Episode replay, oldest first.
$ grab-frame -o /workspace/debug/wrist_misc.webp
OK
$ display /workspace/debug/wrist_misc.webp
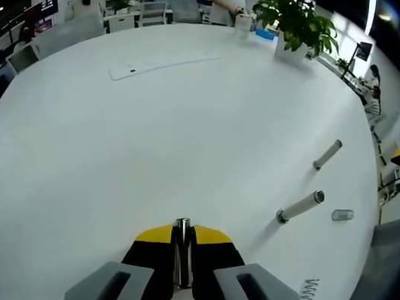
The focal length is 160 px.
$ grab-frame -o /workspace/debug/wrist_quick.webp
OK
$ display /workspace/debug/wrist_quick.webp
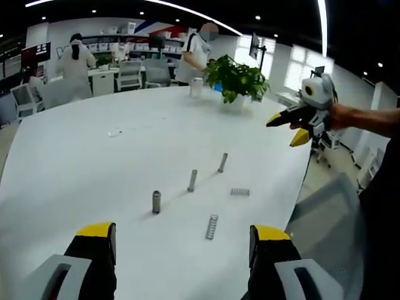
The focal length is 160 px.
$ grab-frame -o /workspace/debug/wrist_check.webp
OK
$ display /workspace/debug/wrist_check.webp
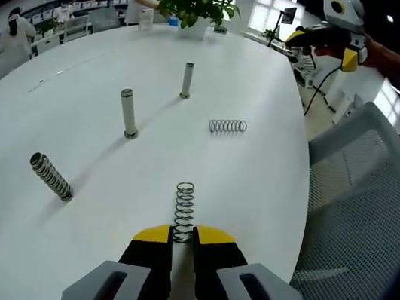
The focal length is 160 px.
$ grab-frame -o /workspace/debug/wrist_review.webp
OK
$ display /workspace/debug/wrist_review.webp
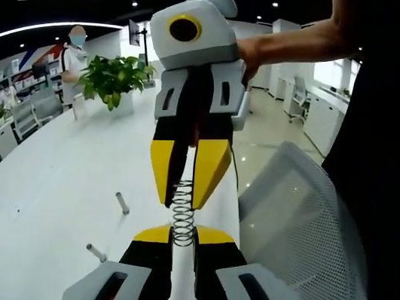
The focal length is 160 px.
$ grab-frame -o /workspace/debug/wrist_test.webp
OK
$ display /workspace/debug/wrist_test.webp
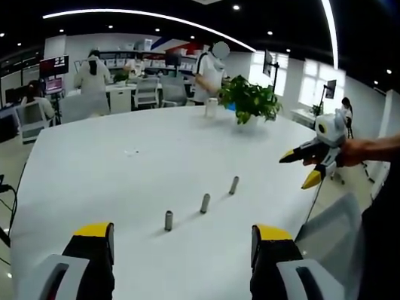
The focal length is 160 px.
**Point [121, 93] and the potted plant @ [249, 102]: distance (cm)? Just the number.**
258.6

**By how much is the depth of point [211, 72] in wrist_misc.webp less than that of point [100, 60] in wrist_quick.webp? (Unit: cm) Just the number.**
229.4

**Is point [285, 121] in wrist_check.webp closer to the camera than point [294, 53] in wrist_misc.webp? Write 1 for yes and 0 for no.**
1

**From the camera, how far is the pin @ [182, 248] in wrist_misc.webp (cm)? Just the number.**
10.4

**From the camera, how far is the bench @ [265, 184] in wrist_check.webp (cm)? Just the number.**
16.8

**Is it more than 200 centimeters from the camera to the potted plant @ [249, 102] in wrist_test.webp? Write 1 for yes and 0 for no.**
0

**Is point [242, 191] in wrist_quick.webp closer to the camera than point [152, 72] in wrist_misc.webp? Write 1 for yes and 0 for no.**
0

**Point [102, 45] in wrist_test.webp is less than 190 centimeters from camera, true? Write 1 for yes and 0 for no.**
0

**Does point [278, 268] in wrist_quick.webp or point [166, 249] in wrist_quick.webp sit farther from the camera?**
point [166, 249] in wrist_quick.webp

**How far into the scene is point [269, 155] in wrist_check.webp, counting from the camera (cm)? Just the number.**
20.1

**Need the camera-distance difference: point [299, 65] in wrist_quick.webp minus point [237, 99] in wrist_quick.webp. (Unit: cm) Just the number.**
323.3

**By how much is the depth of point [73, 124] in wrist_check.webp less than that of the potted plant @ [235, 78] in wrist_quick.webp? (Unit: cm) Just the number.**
61.8

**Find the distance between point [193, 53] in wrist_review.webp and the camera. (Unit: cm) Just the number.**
12.3

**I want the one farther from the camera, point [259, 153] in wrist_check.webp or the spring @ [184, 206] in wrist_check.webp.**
point [259, 153] in wrist_check.webp

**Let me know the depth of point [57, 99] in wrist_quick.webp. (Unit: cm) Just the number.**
76.6

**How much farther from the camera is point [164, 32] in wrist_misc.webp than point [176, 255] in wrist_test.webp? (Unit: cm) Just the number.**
30.1

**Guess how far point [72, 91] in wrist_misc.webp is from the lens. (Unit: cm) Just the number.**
22.3

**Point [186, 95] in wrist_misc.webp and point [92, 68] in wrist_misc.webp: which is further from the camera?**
point [92, 68] in wrist_misc.webp

